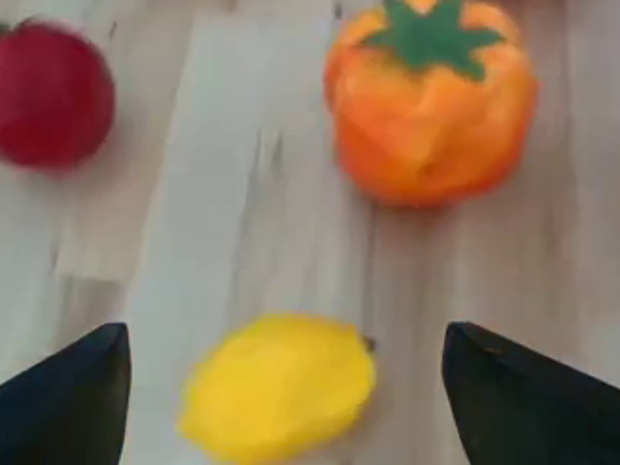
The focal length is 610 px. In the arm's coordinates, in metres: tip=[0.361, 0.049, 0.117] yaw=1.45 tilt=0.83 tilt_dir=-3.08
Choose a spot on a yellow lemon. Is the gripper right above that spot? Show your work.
Yellow lemon: at (276, 394)
Where the gripper would land: (323, 441)
Gap right in the picture: about -0.013 m
Gap up in the picture: about 0.013 m
Picture right, in the arm's axes = (cos(yaw), sin(yaw)) = (cos(1.45), sin(1.45)) = (0.121, 0.993)
Picture up, in the arm's axes = (-sin(yaw), cos(yaw)) = (-0.993, 0.121)
Move = gap right * picture right + gap up * picture up = -0.013 * (0.121, 0.993) + 0.013 * (-0.993, 0.121) = (-0.014, -0.011) m
New position = tip + move = (0.361, 0.049) + (-0.014, -0.011) = (0.347, 0.038) m
Distance to move = sqrt((-0.014)^2 + (-0.011)^2) = 0.018 m
Lined up (within 0.02 m)? 0.018 < 0.02, so yes
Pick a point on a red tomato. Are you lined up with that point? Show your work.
Red tomato: at (33, 80)
Where the gripper would land: (323, 441)
Gap right in the picture: about -0.102 m
Gap up in the picture: about 0.136 m
Picture right, in the arm's axes = (cos(yaw), sin(yaw)) = (cos(1.45), sin(1.45)) = (0.121, 0.993)
Picture up, in the arm's axes = (-sin(yaw), cos(yaw)) = (-0.993, 0.121)
Move = gap right * picture right + gap up * picture up = -0.102 * (0.121, 0.993) + 0.136 * (-0.993, 0.121) = (-0.147, -0.085) m
New position = tip + move = (0.361, 0.049) + (-0.147, -0.085) = (0.214, -0.036) m
Distance to move = sqrt((-0.147)^2 + (-0.085)^2) = 0.170 m
Lined up (within 0.02 m)? 0.170 >= 0.02, so no
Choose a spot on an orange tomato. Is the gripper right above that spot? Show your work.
Orange tomato: at (433, 84)
Where the gripper would land: (323, 441)
Gap right in the picture: about 0.047 m
Gap up in the picture: about 0.106 m
Picture right, in the arm's axes = (cos(yaw), sin(yaw)) = (cos(1.45), sin(1.45)) = (0.121, 0.993)
Picture up, in the arm's axes = (-sin(yaw), cos(yaw)) = (-0.993, 0.121)
Move = gap right * picture right + gap up * picture up = 0.047 * (0.121, 0.993) + 0.106 * (-0.993, 0.121) = (-0.100, 0.059) m
New position = tip + move = (0.361, 0.049) + (-0.100, 0.059) = (0.261, 0.108) m
Distance to move = sqrt((-0.100)^2 + 0.059^2) = 0.116 m
Lined up (within 0.02 m)? 0.116 >= 0.02, so no
